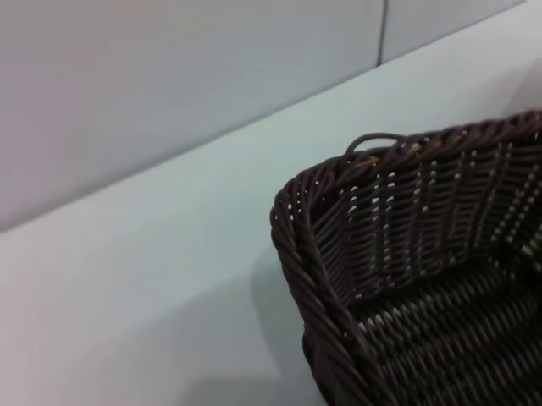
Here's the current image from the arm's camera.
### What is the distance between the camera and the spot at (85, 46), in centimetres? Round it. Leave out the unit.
39

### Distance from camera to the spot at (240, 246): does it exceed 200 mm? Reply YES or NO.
YES

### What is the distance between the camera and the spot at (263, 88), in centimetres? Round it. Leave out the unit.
54

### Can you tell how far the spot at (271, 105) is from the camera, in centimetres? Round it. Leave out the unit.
55

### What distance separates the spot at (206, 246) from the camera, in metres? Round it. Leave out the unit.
0.43

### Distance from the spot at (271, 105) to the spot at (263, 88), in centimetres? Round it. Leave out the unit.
2

